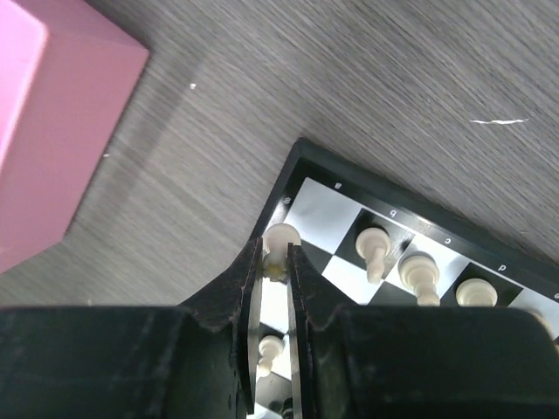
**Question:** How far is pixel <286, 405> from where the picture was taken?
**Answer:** 22.8 cm.

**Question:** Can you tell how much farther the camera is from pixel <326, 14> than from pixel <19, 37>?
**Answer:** 4.4 cm.

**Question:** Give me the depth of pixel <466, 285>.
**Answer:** 17.5 cm.

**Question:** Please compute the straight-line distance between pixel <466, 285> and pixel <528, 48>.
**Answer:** 11.6 cm.

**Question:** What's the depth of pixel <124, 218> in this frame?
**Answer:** 22.3 cm.

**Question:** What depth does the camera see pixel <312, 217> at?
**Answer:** 18.3 cm.

